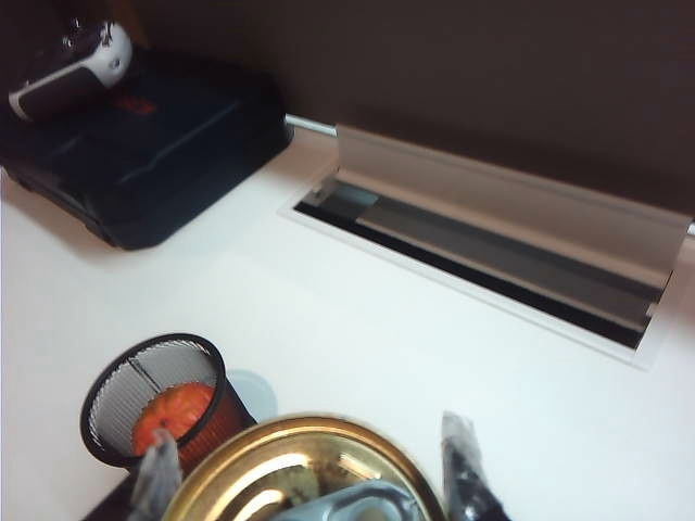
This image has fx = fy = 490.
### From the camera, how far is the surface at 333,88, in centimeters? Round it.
Looking through the camera, the surface at 333,88 is about 59 cm away.

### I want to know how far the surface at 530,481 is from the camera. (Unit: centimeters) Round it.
The surface at 530,481 appears at a camera distance of 33 cm.

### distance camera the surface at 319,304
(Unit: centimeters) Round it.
From where the picture was taken, the surface at 319,304 is about 47 cm away.

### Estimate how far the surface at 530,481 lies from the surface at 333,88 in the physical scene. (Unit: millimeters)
The real-world distance between the surface at 333,88 and the surface at 530,481 is approximately 462 mm.

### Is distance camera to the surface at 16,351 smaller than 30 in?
Yes.

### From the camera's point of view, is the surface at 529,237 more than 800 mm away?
No.

